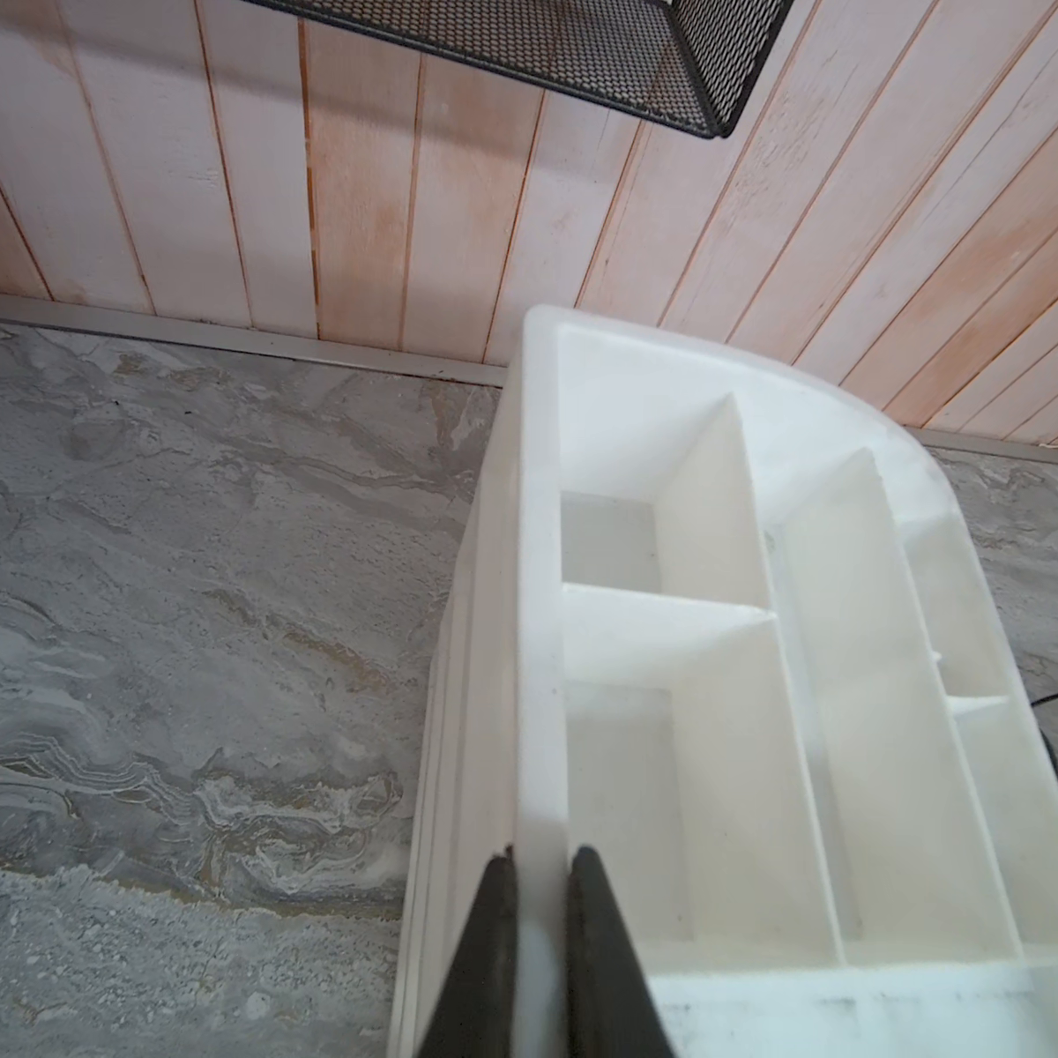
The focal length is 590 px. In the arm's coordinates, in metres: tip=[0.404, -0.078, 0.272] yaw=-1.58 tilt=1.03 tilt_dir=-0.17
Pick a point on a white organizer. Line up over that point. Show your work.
White organizer: at (725, 685)
Spot straight below the gripper: (543, 876)
Error right in the image ≈ 0.065 m
Error up in the image ≈ 0.048 m
Image right, in the arm's axes = (cos(yaw), sin(yaw)) = (cos(-1.58), sin(-1.58)) = (-0.009, -1.000)
Image up, in the arm's axes = (-sin(yaw), cos(yaw)) = (1.000, -0.009)
Move = error right · image right + error up · image up = 0.065 · (-0.009, -1.000) + 0.048 · (1.000, -0.009) = (0.047, -0.065) m
New position = tip + move = (0.404, -0.078) + (0.047, -0.065) = (0.451, -0.143) m
Distance to move = √(0.047² + (-0.065)²) = 0.080 m
Lined up before the move (within 0.02 m)? 0.080 ≥ 0.02, so no
